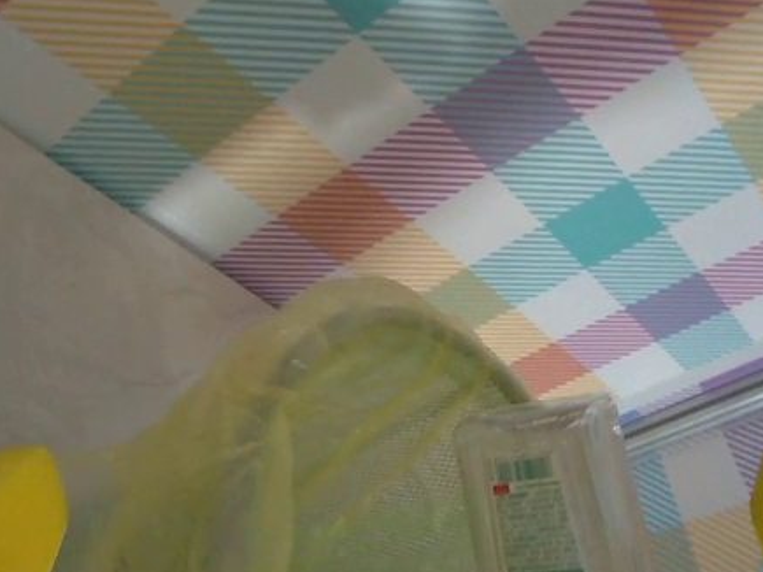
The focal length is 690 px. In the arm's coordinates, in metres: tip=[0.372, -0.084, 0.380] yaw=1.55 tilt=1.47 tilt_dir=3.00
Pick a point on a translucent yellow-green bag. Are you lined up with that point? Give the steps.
Translucent yellow-green bag: at (246, 500)
Where the gripper would land if lowered straight down: below the picture
Gap right in the picture ≈ 0.027 m
Gap up in the picture ≈ 0.039 m
Picture right, in the arm's axes = (cos(yaw), sin(yaw)) = (cos(1.55), sin(1.55)) = (0.021, 1.000)
Picture up, in the arm's axes = (-sin(yaw), cos(yaw)) = (-1.000, 0.021)
Move = gap right × picture right + gap up × picture up = 0.027 × (0.021, 1.000) + 0.039 × (-1.000, 0.021) = (-0.038, 0.028) m
Target = tip + move = (0.372, -0.084) + (-0.038, 0.028) = (0.334, -0.056) m
Length of the move = √((-0.038)² + 0.028²) = 0.047 m
Lined up (within 0.02 m)? 0.047 ≥ 0.02, so no
